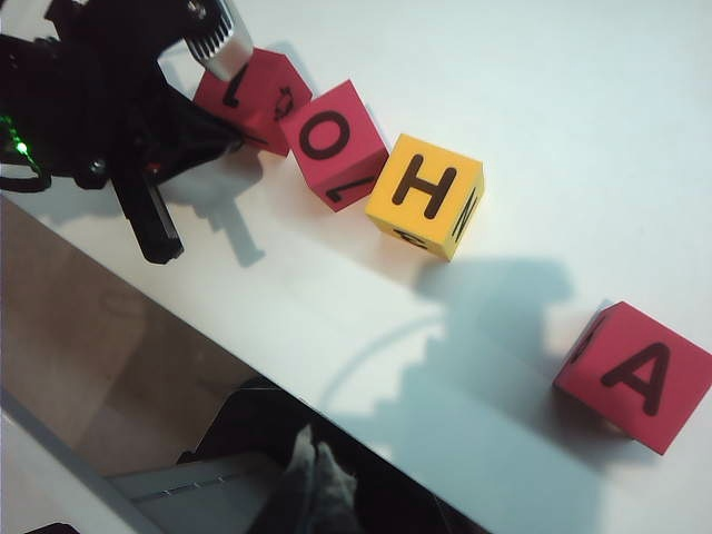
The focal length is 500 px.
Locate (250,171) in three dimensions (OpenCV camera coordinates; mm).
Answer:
(-80, -67, 363)

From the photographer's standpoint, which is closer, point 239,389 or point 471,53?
point 471,53

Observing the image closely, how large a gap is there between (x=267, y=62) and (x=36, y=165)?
14.5cm

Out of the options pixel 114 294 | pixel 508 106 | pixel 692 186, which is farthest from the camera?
pixel 114 294

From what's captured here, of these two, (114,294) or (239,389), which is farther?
(114,294)

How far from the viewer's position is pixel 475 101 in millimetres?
330

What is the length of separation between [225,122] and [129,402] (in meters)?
1.071

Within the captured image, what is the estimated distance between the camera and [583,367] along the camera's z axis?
0.243m

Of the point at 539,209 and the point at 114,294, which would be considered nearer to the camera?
the point at 539,209

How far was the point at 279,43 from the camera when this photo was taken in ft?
1.233

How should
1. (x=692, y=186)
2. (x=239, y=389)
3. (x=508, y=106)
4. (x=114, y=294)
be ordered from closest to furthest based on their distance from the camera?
1. (x=692, y=186)
2. (x=508, y=106)
3. (x=239, y=389)
4. (x=114, y=294)

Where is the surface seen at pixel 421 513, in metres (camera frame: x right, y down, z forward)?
(0.102, 0.430, 0.881)

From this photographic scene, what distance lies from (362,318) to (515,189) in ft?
0.412

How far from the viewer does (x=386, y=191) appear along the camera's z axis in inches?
11.08

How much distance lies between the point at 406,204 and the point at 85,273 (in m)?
1.239

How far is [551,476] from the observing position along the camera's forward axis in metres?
0.283

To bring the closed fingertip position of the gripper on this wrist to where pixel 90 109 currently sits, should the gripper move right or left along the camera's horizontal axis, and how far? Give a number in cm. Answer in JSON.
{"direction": "left", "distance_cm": 11.5}

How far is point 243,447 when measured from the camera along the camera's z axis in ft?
3.177

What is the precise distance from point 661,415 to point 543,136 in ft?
0.566

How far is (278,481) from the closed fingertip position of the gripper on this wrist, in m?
0.848

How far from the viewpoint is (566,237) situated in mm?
302

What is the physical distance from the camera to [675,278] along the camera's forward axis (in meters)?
0.284

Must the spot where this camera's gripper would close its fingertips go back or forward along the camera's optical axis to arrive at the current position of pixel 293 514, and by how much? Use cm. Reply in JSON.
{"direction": "back", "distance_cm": 1.8}

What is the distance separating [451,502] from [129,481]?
1.537 feet

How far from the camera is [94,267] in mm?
1278

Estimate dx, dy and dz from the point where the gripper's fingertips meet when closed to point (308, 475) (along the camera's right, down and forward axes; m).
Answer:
(-0.001, 0.000, -0.005)

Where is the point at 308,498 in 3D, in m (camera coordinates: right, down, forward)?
(-0.009, 0.041, 0.088)
